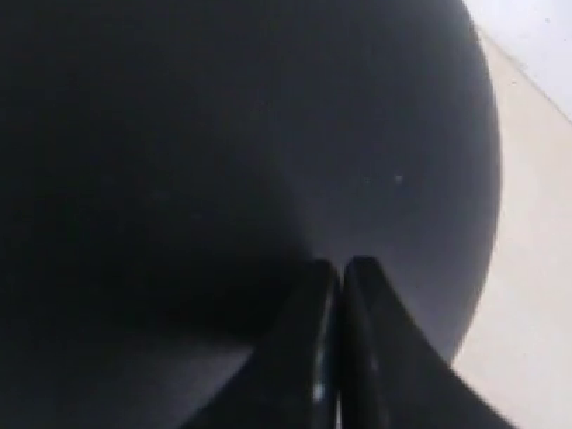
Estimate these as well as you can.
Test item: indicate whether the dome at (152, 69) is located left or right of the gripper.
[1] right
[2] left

2

